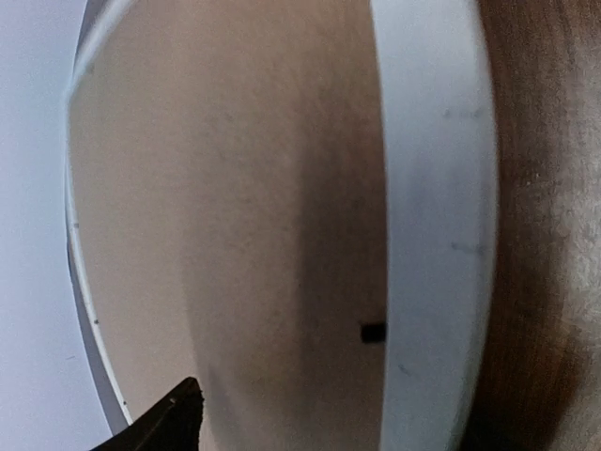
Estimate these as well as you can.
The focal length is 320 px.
Which is the more distant of pixel (538, 148) and pixel (53, 380)? Reply in plain English.
I'd go with pixel (53, 380).
What is the distance between the camera and pixel (547, 348)? Reply in plain English.
Depth: 6.8 cm.
What depth does the camera see pixel (82, 326) at? Reply in plain English.
Around 49.7 cm.
Distance from camera to pixel (61, 286) minus distance to pixel (531, 35): what is it? Reply in plain English.
Around 42.4 cm deeper.
